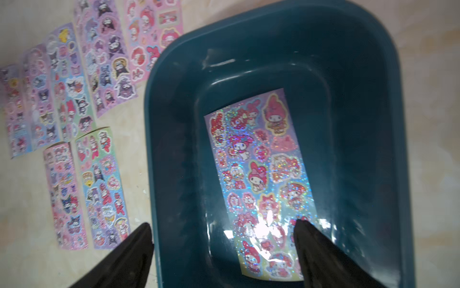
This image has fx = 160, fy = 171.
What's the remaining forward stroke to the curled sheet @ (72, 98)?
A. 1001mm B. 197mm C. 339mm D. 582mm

B

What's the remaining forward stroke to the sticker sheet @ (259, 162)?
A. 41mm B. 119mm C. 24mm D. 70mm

D

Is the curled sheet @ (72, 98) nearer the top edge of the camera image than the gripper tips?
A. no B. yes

B

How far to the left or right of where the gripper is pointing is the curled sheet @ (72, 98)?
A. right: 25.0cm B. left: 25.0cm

B

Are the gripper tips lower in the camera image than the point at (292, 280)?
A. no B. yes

A

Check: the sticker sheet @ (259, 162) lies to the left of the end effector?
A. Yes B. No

B

